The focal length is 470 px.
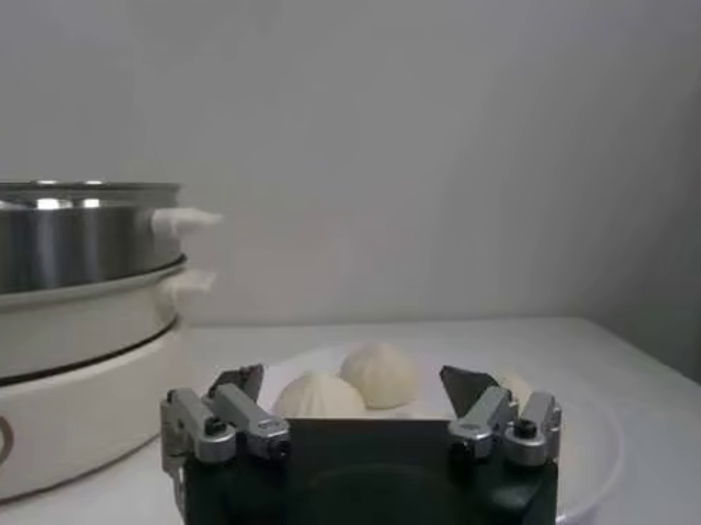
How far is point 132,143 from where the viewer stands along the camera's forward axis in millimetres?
668

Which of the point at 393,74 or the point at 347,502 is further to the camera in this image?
the point at 393,74

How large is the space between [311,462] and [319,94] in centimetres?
57.7

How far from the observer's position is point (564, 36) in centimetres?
65.1

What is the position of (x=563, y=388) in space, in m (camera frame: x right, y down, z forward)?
(0.221, 0.131, 0.498)

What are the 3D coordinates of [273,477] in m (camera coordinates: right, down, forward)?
(-0.022, 0.062, 0.135)

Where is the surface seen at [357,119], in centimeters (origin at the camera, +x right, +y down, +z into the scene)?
(0.9, -19.5, 64.8)

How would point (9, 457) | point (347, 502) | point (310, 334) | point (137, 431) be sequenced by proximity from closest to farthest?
point (347, 502) → point (9, 457) → point (137, 431) → point (310, 334)

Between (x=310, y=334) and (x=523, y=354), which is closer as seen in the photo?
(x=523, y=354)

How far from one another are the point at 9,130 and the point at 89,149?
4.82 inches

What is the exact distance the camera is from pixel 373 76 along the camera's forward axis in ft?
2.085

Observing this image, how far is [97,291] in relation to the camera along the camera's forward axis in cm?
32.5

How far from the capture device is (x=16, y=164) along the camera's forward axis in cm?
68.1

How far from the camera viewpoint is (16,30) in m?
0.643

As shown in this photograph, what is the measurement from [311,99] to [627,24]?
1.439 ft

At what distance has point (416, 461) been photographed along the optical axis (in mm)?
145

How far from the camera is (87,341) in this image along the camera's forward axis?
0.330 meters

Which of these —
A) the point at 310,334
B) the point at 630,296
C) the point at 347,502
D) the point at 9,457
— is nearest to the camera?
the point at 347,502

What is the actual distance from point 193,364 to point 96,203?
0.968 ft

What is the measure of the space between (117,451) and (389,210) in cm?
46.0

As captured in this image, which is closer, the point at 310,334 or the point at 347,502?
the point at 347,502

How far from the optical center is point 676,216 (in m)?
0.724

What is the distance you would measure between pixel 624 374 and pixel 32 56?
87.6cm
